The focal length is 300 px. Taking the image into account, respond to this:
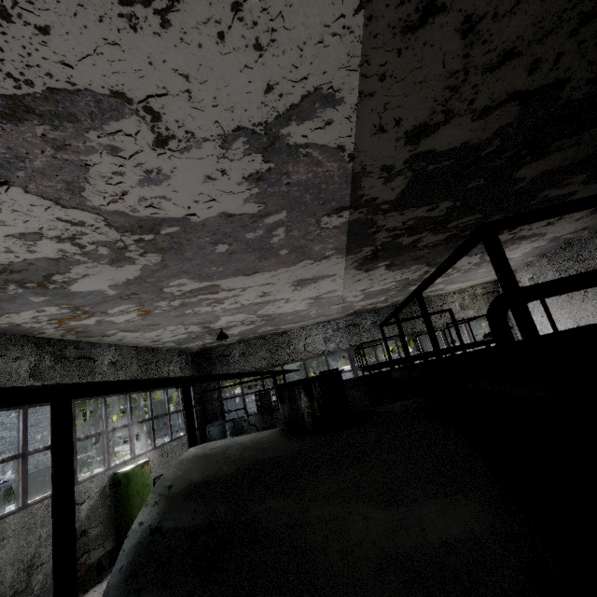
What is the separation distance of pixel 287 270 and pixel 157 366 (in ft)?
31.2

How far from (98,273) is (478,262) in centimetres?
1257

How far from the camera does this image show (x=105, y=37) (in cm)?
221

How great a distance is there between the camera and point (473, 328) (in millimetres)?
34312

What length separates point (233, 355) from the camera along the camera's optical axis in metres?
18.0

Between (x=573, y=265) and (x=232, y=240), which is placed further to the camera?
(x=573, y=265)

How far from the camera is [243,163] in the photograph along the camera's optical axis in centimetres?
377

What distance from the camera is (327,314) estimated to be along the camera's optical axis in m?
15.7

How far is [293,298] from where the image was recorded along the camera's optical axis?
10.9 m

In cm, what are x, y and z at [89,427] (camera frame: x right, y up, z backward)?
(-3271, -2018, -4662)

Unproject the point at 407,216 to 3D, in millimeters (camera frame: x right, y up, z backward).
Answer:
(2305, 1731, -6332)

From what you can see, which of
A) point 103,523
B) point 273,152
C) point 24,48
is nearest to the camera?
point 24,48

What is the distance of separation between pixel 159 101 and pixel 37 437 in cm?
4140

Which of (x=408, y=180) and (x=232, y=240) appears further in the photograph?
(x=232, y=240)

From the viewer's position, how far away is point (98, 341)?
10.6 meters

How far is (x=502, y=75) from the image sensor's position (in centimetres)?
333

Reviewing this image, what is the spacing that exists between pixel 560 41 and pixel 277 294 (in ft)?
26.2

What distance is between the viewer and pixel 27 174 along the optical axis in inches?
127

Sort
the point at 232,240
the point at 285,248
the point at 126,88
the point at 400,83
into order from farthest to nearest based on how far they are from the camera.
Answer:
the point at 285,248, the point at 232,240, the point at 400,83, the point at 126,88

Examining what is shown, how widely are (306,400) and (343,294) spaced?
9.41 meters

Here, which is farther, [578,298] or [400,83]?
[578,298]

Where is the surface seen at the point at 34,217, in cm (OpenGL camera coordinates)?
(-342, 105, -388)

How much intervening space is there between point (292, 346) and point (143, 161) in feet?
49.2
